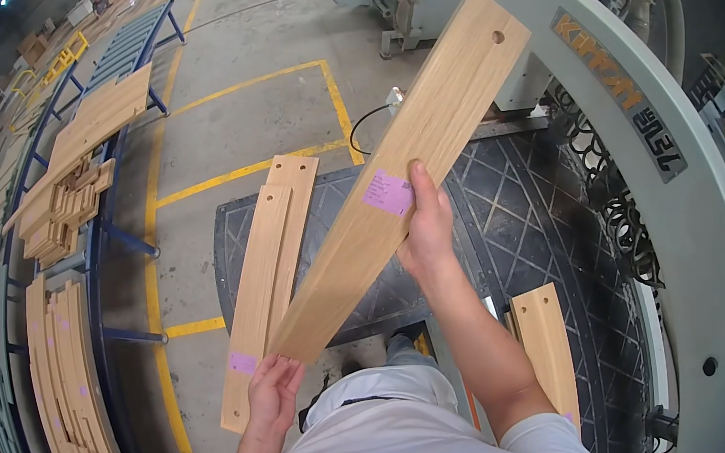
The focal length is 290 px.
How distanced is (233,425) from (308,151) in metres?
1.490

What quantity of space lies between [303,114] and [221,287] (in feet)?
4.835

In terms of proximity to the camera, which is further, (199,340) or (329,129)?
(329,129)

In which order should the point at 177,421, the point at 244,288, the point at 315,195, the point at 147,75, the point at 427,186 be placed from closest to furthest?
the point at 427,186
the point at 244,288
the point at 315,195
the point at 177,421
the point at 147,75

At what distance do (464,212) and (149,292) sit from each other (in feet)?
5.600

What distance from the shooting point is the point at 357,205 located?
30.9 centimetres

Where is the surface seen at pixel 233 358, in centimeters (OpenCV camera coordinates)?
(-26.8, 27.6, 52.5)

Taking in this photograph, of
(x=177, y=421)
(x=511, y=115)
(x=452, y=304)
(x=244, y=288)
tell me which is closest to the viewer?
(x=452, y=304)

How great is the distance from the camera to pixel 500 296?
0.598m

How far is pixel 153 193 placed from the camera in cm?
159.9

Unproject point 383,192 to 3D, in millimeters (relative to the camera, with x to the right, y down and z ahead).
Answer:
(22, -35, 304)

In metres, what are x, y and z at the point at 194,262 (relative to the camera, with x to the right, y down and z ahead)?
(-0.920, 0.198, 1.419)

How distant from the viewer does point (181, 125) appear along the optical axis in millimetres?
1777

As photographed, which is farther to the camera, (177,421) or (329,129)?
(329,129)

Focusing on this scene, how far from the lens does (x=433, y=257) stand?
299mm

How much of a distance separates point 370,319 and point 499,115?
2.309ft

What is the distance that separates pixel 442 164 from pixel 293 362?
37.5cm

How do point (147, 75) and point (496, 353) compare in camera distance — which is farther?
point (147, 75)

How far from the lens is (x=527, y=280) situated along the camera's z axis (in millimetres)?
606

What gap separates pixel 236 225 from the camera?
2.200ft

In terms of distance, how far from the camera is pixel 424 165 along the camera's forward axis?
0.289m

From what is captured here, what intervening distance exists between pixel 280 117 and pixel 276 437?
1.800 meters

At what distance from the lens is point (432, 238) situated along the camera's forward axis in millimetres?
293
